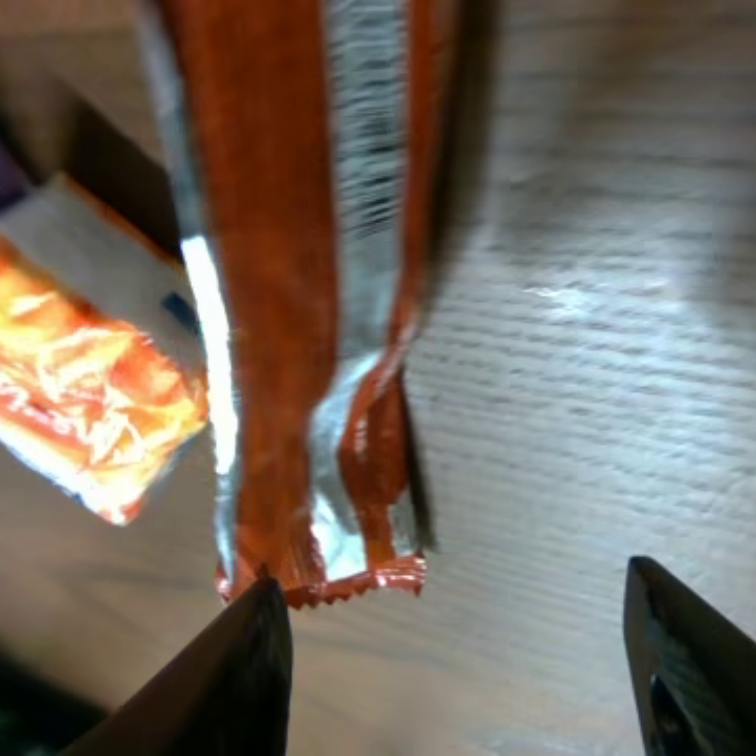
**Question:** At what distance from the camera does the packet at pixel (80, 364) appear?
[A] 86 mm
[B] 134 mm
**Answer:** B

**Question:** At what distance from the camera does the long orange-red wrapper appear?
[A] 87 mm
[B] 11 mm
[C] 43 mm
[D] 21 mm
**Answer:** A

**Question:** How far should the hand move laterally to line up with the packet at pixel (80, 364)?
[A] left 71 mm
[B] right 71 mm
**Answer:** A

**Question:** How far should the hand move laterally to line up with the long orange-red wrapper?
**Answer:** Left 17 mm

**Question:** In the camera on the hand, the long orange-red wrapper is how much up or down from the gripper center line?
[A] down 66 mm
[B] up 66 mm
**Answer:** B

